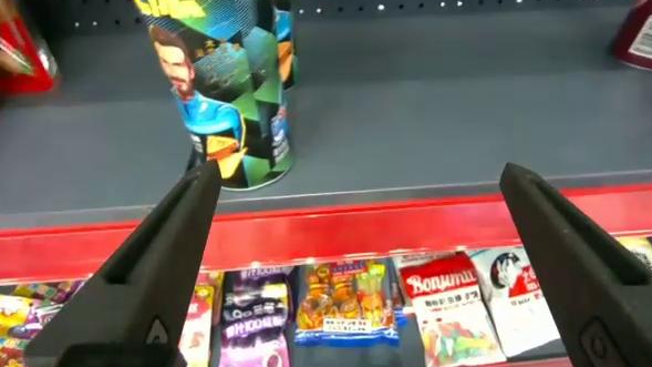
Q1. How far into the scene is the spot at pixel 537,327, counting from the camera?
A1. 573 millimeters

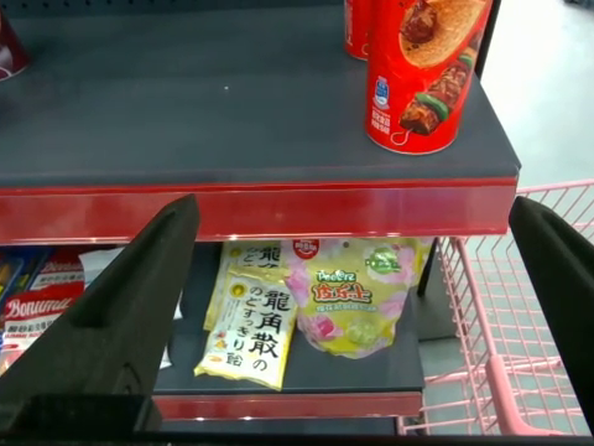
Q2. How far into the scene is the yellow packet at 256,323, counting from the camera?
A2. 630 millimeters

